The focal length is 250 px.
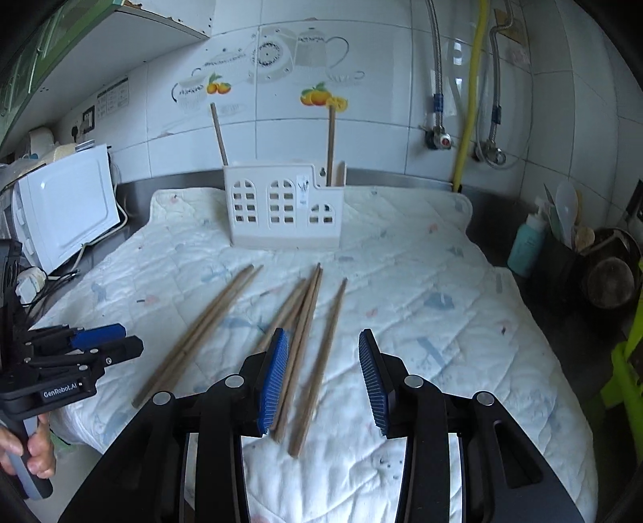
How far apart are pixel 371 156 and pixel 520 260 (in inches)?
15.09

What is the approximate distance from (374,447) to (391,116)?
0.551 m

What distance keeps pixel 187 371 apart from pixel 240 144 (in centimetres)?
49.0

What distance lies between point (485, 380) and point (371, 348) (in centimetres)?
18.3

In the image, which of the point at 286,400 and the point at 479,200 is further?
the point at 479,200

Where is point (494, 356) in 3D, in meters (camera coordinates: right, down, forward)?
(0.195, 0.092, 0.216)

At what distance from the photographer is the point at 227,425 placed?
5.7 centimetres

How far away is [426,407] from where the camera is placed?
0.063m

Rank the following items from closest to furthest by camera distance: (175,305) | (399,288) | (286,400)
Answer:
1. (286,400)
2. (175,305)
3. (399,288)

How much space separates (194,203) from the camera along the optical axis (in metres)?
0.534

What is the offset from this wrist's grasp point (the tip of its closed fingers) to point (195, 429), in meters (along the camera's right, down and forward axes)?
(-0.043, 0.016, -0.066)

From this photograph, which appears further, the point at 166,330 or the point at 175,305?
the point at 175,305

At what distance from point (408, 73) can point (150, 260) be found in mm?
635

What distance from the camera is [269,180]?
0.350 metres

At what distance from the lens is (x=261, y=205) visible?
373 millimetres

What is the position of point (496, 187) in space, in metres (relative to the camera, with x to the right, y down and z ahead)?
(0.431, -0.212, 0.466)

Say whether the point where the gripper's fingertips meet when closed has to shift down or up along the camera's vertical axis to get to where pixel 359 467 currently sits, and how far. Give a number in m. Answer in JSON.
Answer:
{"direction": "down", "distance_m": 0.102}

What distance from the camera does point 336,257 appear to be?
394 mm

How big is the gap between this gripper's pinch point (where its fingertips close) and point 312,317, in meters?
0.142

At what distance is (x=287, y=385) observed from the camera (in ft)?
0.641

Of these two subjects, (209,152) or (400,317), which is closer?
(400,317)

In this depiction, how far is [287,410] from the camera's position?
175 millimetres

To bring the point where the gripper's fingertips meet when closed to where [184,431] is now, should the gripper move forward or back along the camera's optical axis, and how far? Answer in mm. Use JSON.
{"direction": "back", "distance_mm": 68}

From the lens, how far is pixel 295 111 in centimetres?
44.5

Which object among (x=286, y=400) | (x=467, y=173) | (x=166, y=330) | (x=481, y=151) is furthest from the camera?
(x=467, y=173)

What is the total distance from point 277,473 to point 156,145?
0.733 meters

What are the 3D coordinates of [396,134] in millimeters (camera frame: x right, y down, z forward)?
(160, -296, 451)
